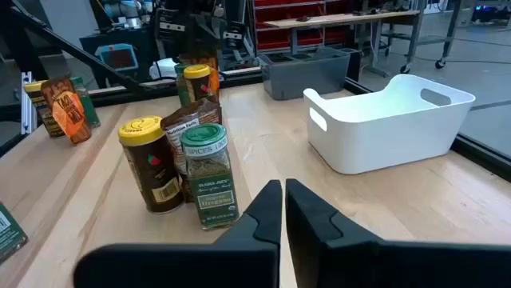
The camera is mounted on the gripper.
Would taping a card over the left half of the image leave the yellow-lidded jar @ (142,138) mostly uncovered?
Answer: no
If the camera had to face the yellow-lidded jar @ (142,138) squarely, which way would it rotate, right or left?
Answer: left
